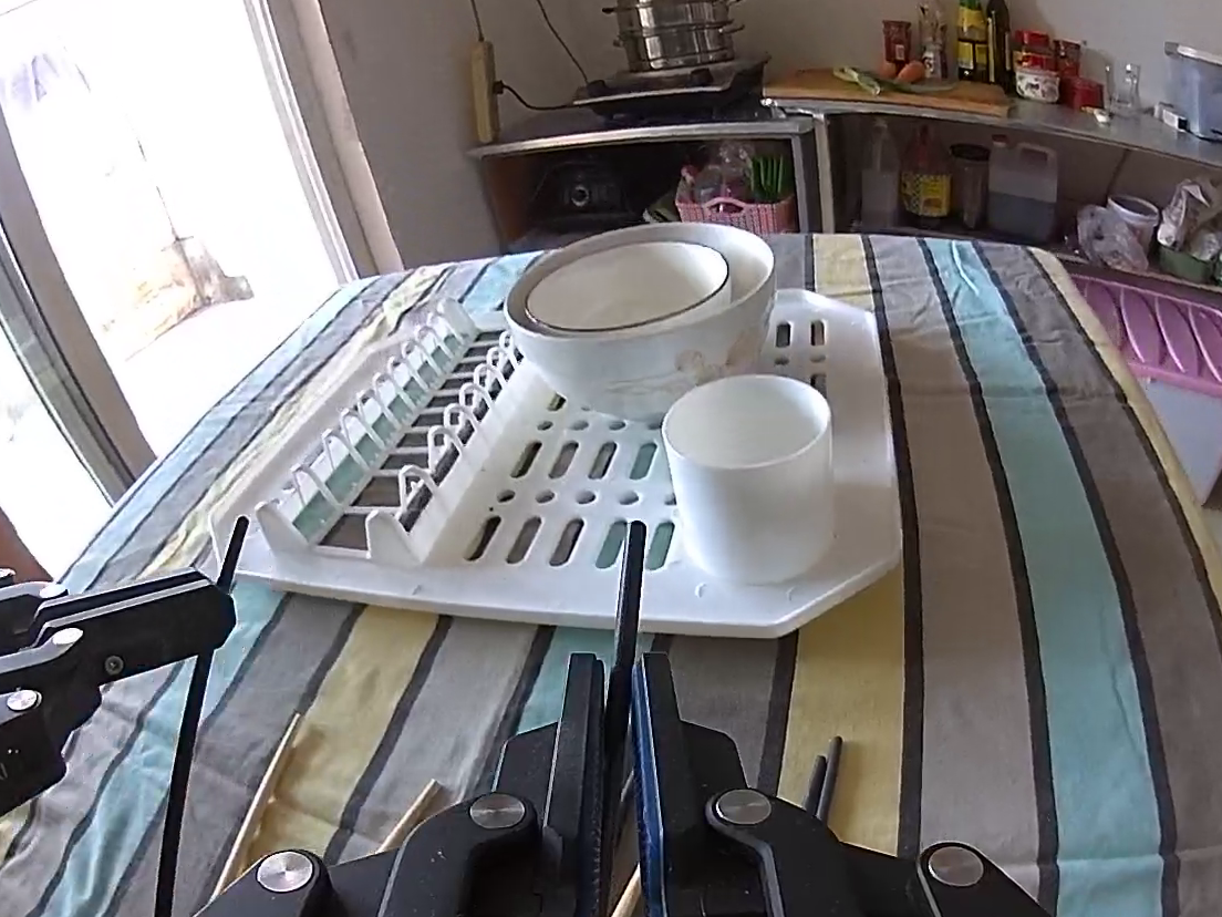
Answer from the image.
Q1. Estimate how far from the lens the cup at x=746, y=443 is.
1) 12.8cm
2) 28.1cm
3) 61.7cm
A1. 2) 28.1cm

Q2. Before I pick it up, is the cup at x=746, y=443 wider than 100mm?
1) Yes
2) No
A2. 2) No

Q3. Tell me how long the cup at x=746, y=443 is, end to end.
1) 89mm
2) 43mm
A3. 1) 89mm

